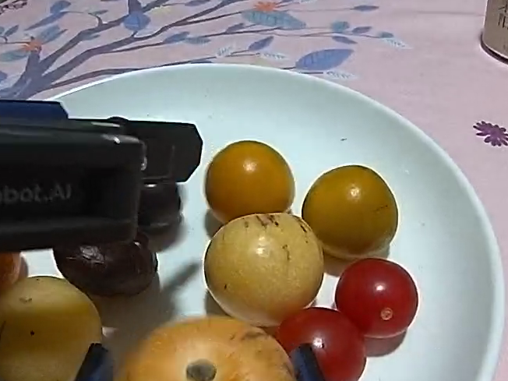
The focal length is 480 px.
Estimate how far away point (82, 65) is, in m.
0.370
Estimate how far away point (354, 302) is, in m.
0.150
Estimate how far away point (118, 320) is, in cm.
18.5
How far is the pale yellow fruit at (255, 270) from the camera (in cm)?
16.0
